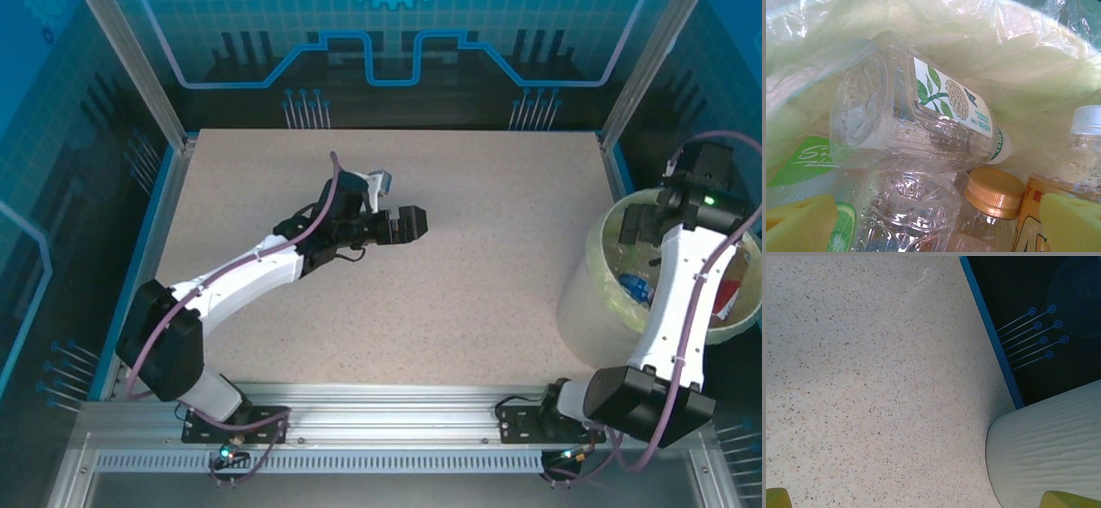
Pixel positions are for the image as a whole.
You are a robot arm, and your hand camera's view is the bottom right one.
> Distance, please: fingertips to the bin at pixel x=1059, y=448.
34.4cm
